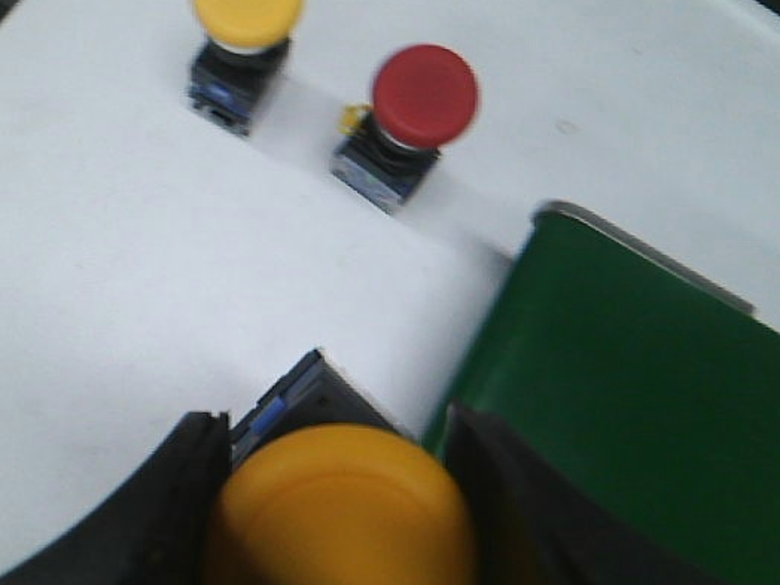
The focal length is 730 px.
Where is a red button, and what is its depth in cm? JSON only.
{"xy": [424, 88], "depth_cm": 24.9}
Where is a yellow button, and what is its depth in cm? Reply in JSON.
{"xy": [246, 6], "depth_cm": 24.6}
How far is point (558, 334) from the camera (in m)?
0.24
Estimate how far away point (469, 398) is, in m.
0.24
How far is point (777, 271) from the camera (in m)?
0.34
